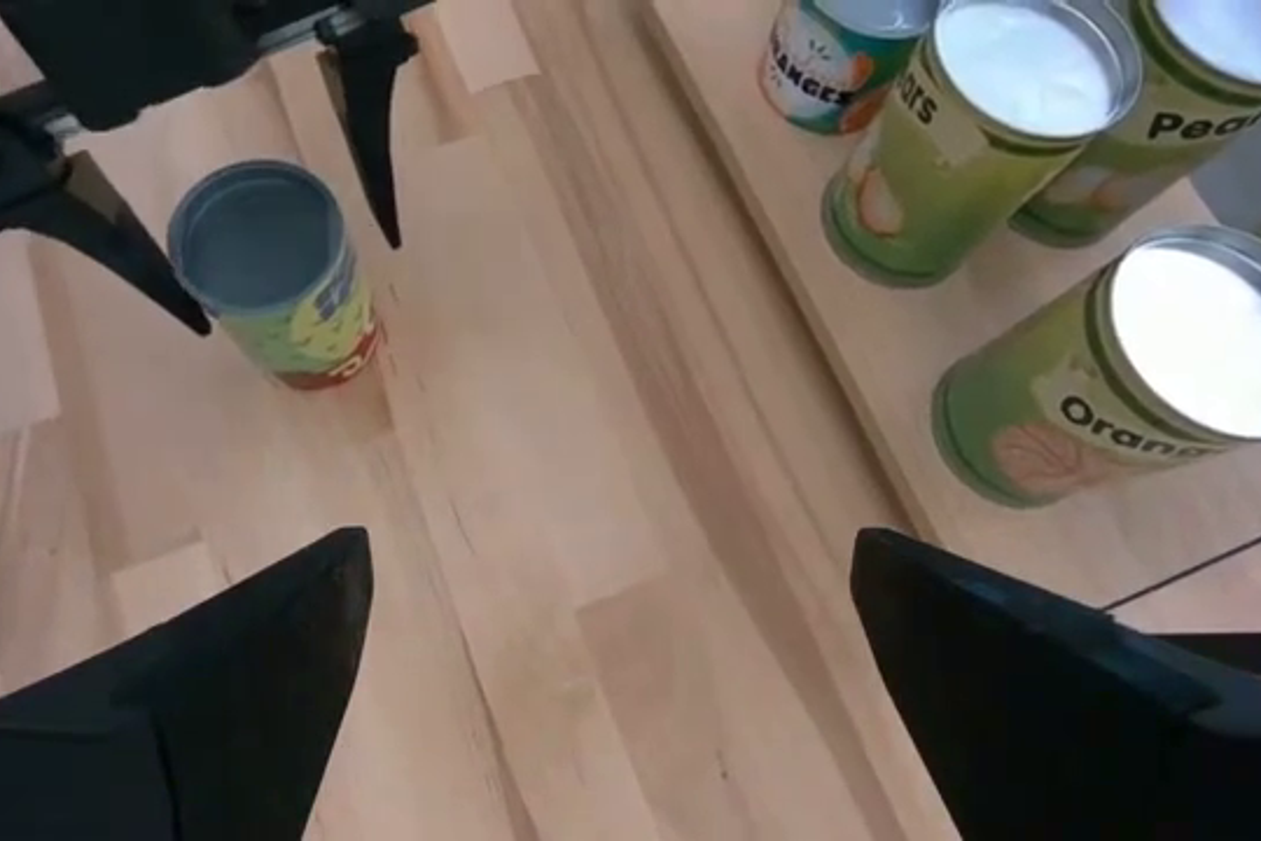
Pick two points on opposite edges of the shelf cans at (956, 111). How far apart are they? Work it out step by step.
Physical span ≈ 6.0 cm
Opposite edges: (912, 63), (1030, 192)
Apparent span = √((1030 - 912)² + (192 - 63)²) = 175 px
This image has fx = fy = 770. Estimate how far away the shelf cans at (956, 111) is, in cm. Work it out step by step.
Distance from the camera = focal length × physical span / apparent span = 770 × 6.0 / 175 = 26.4 cm
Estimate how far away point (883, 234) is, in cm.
30.5
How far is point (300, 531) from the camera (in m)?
0.332
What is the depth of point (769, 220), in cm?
33.9
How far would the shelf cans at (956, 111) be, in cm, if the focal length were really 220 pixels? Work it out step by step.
Distance from the camera = focal length × physical span / apparent span = 220 × 6.0 / 175 = 7.5 cm
